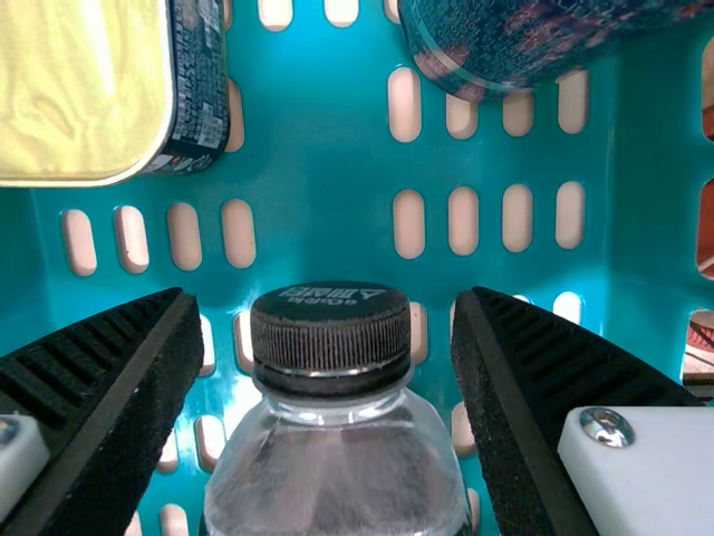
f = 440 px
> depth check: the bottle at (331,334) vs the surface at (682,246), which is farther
the surface at (682,246)
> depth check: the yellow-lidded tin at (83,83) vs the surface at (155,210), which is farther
the surface at (155,210)
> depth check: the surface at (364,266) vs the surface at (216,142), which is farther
the surface at (364,266)
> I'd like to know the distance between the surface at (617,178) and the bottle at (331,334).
0.110 m
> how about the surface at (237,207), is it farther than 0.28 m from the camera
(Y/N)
N
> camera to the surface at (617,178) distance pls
0.139 m
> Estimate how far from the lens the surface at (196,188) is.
0.140 m
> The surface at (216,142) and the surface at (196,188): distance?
0.024 m
